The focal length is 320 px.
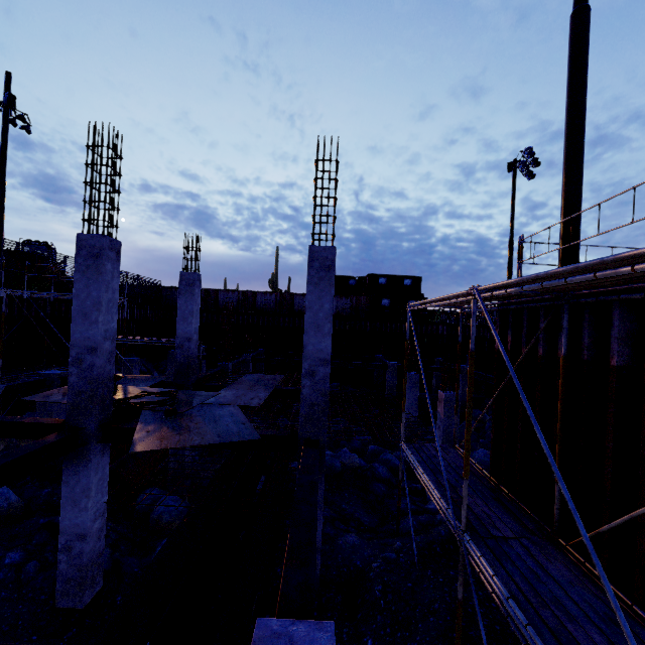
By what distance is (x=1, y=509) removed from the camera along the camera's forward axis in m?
9.28

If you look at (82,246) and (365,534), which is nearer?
(82,246)

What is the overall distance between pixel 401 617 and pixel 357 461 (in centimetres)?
664

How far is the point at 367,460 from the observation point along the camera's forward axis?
15625mm

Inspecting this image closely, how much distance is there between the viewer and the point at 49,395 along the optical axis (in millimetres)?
9008

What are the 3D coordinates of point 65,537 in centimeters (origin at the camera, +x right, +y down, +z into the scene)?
(-551, 460, 690)

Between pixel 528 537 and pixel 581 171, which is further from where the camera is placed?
pixel 581 171

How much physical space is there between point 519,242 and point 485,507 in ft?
18.8

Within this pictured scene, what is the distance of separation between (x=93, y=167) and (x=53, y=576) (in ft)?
32.0

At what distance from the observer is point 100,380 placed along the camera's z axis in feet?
23.1

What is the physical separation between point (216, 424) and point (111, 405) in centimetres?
248

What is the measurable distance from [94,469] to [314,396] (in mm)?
5058

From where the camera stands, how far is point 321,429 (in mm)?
6910

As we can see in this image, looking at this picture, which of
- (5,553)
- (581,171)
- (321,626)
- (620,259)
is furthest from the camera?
(5,553)

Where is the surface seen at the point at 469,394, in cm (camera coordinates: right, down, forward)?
(236, 116, 518)

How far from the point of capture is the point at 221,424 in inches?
294

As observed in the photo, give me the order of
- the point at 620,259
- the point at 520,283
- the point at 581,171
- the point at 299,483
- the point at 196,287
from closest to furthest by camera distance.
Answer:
1. the point at 620,259
2. the point at 520,283
3. the point at 299,483
4. the point at 581,171
5. the point at 196,287

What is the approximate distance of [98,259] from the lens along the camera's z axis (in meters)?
6.94

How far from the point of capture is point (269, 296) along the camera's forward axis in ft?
112

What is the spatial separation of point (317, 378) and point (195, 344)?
280 inches

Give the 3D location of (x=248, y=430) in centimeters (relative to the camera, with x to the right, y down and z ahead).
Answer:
(-164, 240, 714)

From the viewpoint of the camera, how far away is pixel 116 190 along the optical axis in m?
7.36
